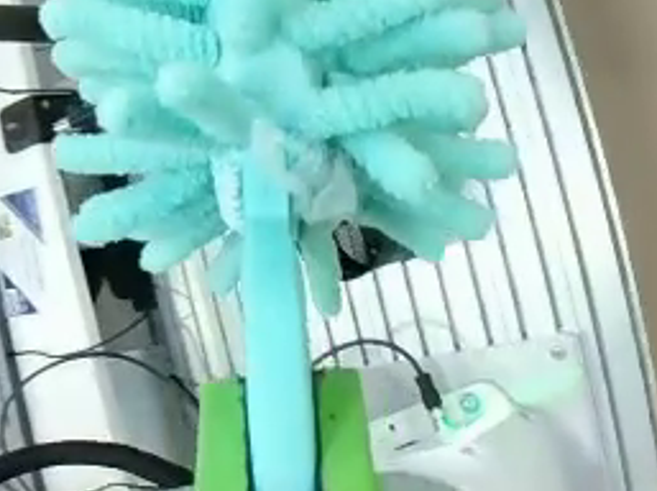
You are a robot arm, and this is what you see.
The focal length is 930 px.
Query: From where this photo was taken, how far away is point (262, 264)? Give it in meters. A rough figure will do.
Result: 0.13m
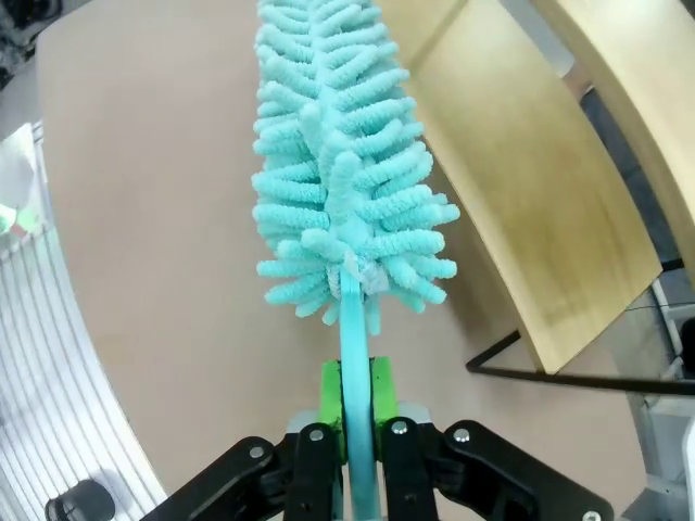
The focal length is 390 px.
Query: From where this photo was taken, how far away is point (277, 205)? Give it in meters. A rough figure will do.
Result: 0.14m
